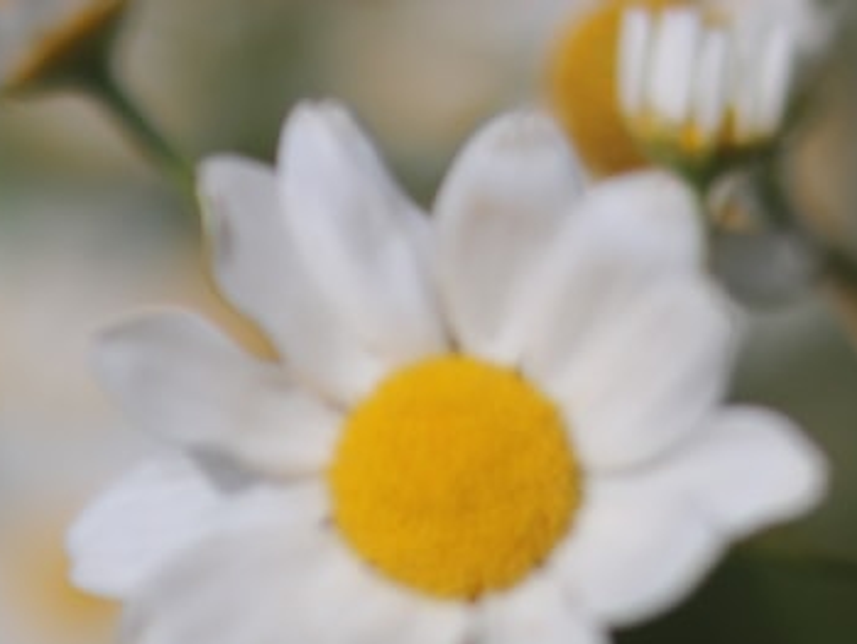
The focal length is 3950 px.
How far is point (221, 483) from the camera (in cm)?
19.0
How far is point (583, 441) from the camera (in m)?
0.187
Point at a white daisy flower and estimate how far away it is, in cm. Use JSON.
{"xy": [429, 441], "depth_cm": 18.9}
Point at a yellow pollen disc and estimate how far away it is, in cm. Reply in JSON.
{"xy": [454, 478], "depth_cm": 18.8}
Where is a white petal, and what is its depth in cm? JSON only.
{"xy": [358, 233], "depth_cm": 18.9}
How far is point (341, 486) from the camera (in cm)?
19.0
